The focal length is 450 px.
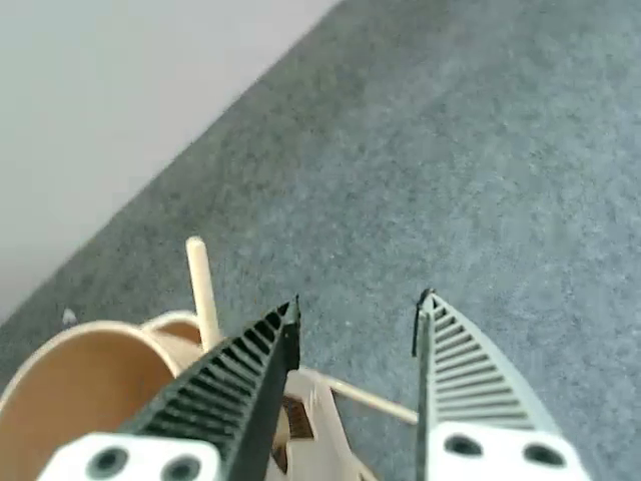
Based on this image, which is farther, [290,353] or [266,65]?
[266,65]

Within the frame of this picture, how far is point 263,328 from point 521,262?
0.25m

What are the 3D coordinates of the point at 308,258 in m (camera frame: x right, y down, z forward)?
(-0.009, 0.014, 0.348)

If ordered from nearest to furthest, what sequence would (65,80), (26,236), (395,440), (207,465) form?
(207,465)
(395,440)
(65,80)
(26,236)

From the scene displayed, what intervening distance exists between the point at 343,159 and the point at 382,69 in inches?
3.91

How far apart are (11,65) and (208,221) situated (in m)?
0.17

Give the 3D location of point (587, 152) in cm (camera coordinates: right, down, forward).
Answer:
(19.7, -6.5, 33.5)

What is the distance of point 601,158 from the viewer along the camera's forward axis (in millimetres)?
331

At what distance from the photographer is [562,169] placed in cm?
33.4

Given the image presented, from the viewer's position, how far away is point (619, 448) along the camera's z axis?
25.7 cm

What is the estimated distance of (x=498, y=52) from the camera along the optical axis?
1.286ft

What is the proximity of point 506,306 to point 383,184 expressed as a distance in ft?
0.42

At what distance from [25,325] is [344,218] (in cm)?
27.9

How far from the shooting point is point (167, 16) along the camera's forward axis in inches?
13.83

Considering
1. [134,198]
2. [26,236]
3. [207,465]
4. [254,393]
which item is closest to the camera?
[207,465]

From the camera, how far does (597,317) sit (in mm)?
289

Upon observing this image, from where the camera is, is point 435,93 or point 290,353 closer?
point 290,353

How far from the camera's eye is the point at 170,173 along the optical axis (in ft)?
1.35

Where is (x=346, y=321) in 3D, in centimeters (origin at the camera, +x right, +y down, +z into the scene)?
(1.8, 5.7, 32.1)

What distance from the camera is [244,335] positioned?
11.5cm

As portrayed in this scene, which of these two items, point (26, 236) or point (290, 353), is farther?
point (26, 236)

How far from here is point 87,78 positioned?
1.102 ft

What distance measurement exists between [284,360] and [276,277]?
22.4 centimetres
